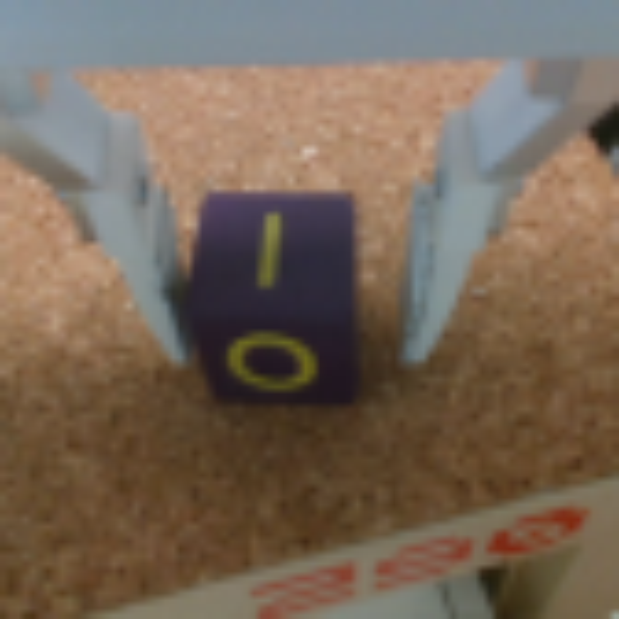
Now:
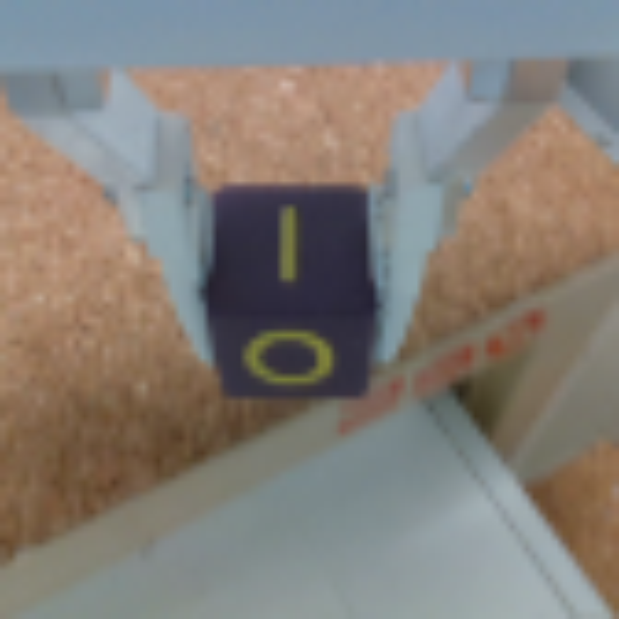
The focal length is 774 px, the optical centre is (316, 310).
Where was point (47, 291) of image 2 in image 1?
out of view
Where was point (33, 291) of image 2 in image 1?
out of view
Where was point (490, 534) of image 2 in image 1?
out of view
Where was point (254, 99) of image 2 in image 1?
[270, 163]
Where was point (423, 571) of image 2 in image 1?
out of view
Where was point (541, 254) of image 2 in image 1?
[585, 432]
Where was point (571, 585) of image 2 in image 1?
out of view
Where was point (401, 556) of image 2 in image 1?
out of view
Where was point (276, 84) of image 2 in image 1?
[302, 150]
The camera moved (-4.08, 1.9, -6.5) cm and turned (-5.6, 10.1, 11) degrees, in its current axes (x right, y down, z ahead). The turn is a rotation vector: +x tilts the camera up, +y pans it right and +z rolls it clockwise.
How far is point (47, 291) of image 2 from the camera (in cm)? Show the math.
In image 1: out of view, so can't triangulate
Depth ≈ 24.1 cm
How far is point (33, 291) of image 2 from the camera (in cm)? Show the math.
In image 1: out of view, so can't triangulate
Depth ≈ 24.1 cm
